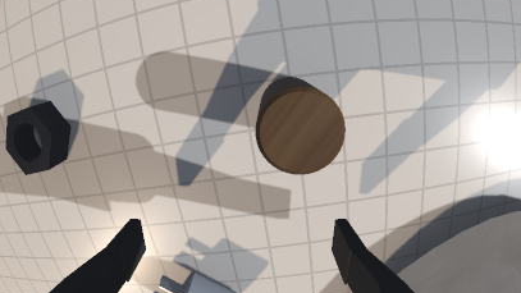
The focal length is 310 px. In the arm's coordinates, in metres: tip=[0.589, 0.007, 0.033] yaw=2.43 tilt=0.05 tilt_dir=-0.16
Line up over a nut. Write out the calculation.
Nut: pixel (26, 140)
Going straight down, the gripper lands at: (241, 211)
Error right in the image ≈ -0.138 m
Error up in the image ≈ 0.046 m
Image right, in the arm's axes = (cos(yaw), sin(yaw)) = (cos(2.43), sin(2.43)) = (-0.757, 0.653)
Image up, in the arm's axes = (-sin(yaw), cos(yaw)) = (-0.653, -0.757)
Move = error right × image right + error up × image up = -0.138 × (-0.757, 0.653) + 0.046 × (-0.653, -0.757) = (0.074, -0.125) m
Target = tip + move = (0.589, 0.007) + (0.074, -0.125) = (0.663, -0.118) m
Distance to move = √(0.074² + (-0.125)²) = 0.145 m
Lined up before moving (within 0.02 m)? 0.145 ≥ 0.02, so no
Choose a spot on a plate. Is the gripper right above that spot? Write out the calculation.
Plate: pixel (492, 282)
Going straight down, the gripper lands at: (241, 211)
Error right in the image ≈ 0.202 m
Error up in the image ≈ -0.070 m
Image right, in the arm's axes = (cos(yaw), sin(yaw)) = (cos(2.43), sin(2.43)) = (-0.757, 0.653)
Image up, in the arm's axes = (-sin(yaw), cos(yaw)) = (-0.653, -0.757)
Move = error right × image right + error up × image up = 0.202 × (-0.757, 0.653) + (-0.070) × (-0.653, -0.757) = (-0.107, 0.185) m
Target = tip + move = (0.589, 0.007) + (-0.107, 0.185) = (0.482, 0.192) m
Distance to move = √((-0.107)² + 0.185²) = 0.214 m
Lined up (within 0.02 m)? 0.214 ≥ 0.02, so no
